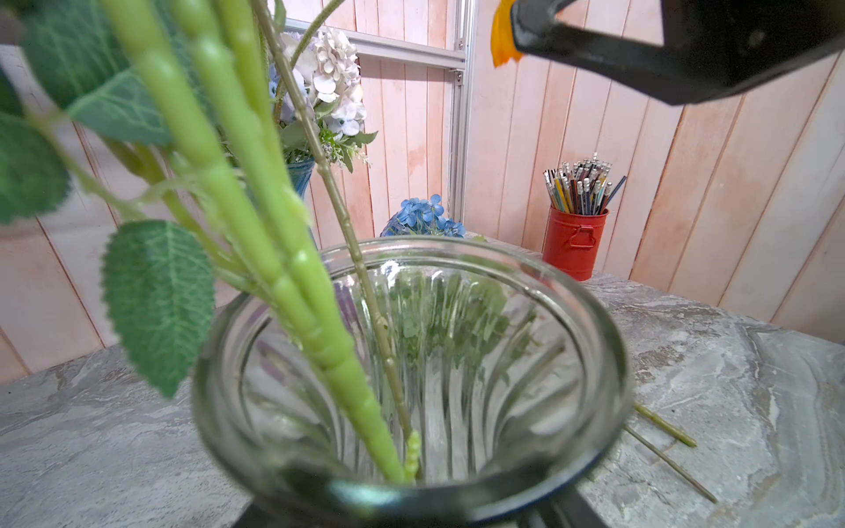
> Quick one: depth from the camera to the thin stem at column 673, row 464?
about 0.243 m
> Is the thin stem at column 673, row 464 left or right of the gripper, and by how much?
0.213 m right
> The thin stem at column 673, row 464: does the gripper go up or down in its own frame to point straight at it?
down
